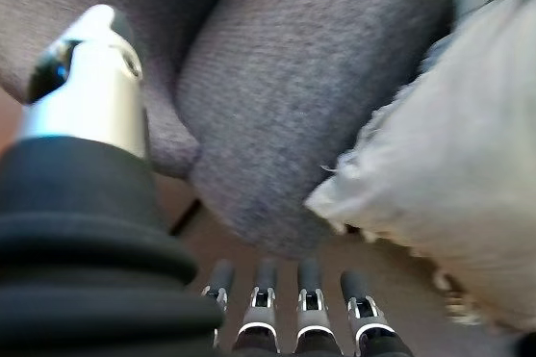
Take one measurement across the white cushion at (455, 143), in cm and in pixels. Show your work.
Physical size ~ 46.3 cm
Endpoints: (455, 24), (455, 320)
Apparent size = 320 - 24 = 296 px
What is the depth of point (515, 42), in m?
0.294
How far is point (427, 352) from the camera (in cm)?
54.4
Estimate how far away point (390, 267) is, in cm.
64.0
